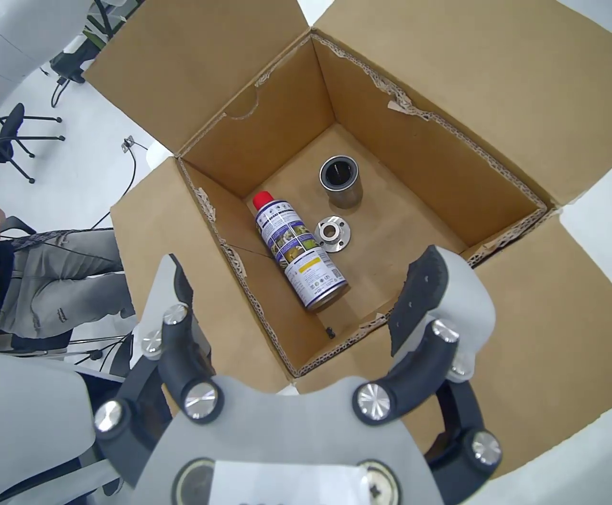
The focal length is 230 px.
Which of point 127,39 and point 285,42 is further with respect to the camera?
point 285,42

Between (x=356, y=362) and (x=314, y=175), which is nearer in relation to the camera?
(x=356, y=362)

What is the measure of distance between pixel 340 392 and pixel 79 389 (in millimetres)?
528

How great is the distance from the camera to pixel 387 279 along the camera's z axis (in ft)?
1.052

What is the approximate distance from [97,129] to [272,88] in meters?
2.419

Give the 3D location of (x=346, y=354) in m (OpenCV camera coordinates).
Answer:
(0.034, 0.089, 0.178)

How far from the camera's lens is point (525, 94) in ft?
0.520

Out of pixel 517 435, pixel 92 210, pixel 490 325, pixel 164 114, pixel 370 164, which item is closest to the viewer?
pixel 490 325

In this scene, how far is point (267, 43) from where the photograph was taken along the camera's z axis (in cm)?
25.7

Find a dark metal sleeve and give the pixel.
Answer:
[341, 181]

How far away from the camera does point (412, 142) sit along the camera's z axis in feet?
0.797

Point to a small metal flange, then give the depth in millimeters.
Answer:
[333, 232], 361 millimeters

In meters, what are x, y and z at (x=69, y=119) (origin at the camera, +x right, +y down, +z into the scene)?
(-2.282, -1.198, 2.019)

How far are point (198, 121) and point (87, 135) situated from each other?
8.138 feet

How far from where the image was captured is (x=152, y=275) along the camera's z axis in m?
0.248

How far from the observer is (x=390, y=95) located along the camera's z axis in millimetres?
219

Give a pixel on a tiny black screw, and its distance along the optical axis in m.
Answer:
(329, 330), 0.325 m

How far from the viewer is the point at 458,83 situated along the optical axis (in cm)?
18.2

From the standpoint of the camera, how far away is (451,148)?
0.649 feet

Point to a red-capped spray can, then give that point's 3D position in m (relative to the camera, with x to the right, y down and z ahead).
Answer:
(299,254), at (-0.005, 0.016, 0.304)

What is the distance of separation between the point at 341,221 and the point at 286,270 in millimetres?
114
